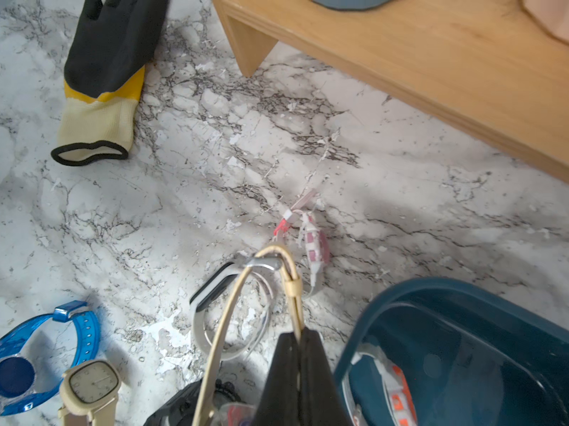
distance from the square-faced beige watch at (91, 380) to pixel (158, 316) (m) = 0.057
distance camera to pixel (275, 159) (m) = 0.231
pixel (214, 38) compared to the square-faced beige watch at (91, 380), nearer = square-faced beige watch at (91, 380)
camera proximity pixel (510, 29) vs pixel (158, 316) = pixel (510, 29)
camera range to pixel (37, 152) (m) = 0.275
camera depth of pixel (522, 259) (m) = 0.180
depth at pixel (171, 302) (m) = 0.213
